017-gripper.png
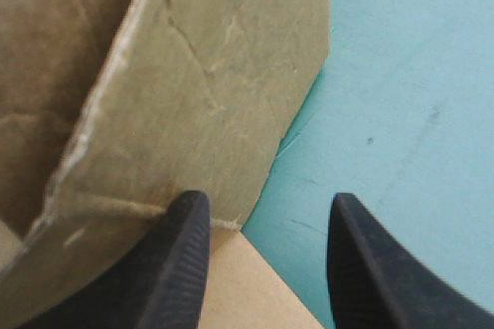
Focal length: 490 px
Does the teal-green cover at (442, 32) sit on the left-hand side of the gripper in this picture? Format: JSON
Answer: {"result": false}
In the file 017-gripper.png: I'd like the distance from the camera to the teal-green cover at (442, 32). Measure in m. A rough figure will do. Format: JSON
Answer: {"result_m": 0.27}
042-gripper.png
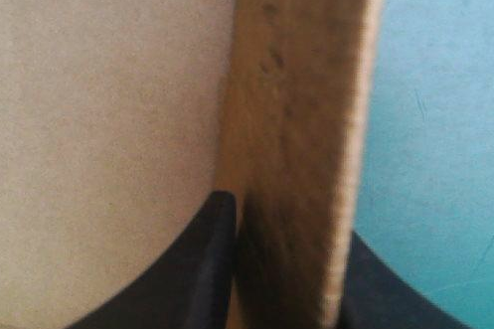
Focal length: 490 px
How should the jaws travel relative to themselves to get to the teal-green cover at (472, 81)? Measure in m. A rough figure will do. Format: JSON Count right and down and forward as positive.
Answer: {"right_m": 0.08, "down_m": -0.01, "forward_m": 0.07}
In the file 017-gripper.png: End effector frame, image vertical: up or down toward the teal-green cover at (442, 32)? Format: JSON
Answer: {"result": "up"}
